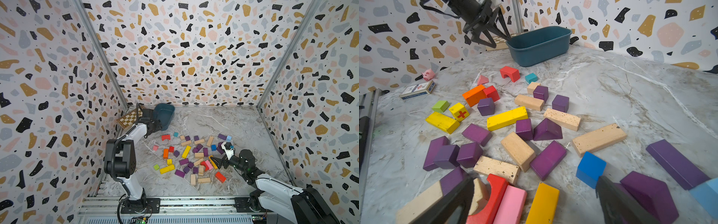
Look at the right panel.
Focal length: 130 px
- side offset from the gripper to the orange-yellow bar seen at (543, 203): right: 9 mm
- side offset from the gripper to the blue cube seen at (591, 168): right: 74 mm
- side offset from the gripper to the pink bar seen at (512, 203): left: 32 mm
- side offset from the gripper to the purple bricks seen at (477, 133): left: 123 mm
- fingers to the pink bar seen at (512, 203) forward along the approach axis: 35 mm
